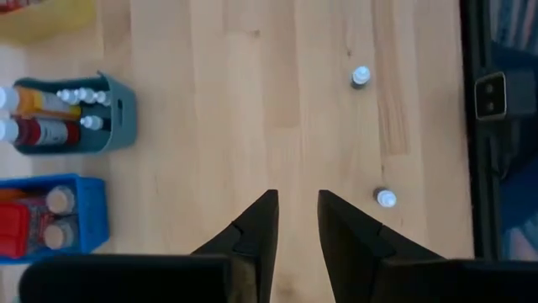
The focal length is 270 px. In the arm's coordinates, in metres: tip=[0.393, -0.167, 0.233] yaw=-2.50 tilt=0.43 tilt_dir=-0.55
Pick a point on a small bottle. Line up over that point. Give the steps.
Small bottle: at (27, 102)
Going straight down, the gripper lands at: (312, 178)
Offset right in the image ≈ -0.342 m
Offset up in the image ≈ 0.096 m
Image right, in the arm's axes = (cos(yaw), sin(yaw)) = (cos(-2.50), sin(-2.50)) = (-0.801, -0.598)
Image up, in the arm's axes = (-sin(yaw), cos(yaw)) = (0.598, -0.801)
Move = offset right · image right + offset up · image up = -0.342 · (-0.801, -0.598) + 0.096 · (0.598, -0.801) = (0.331, 0.128) m
Target = tip + move = (0.393, -0.167) + (0.331, 0.128) = (0.724, -0.039) m
Distance to move = √(0.331² + 0.128²) = 0.355 m
Lined up before moving (within 0.02 m)? 0.355 ≥ 0.02, so no
